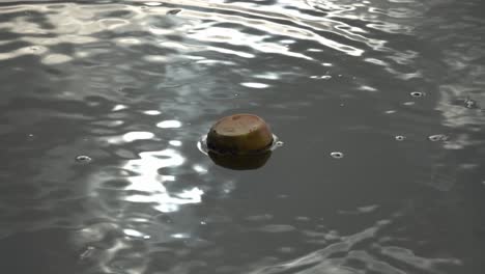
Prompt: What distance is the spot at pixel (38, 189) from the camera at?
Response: ~126.5 centimetres

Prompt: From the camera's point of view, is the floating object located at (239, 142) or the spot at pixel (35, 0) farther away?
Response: the spot at pixel (35, 0)

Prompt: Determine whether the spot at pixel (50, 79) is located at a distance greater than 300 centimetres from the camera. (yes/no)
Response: no

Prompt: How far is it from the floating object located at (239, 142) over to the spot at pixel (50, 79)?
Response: ~29.6 centimetres

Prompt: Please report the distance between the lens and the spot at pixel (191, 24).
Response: ~165.9 centimetres

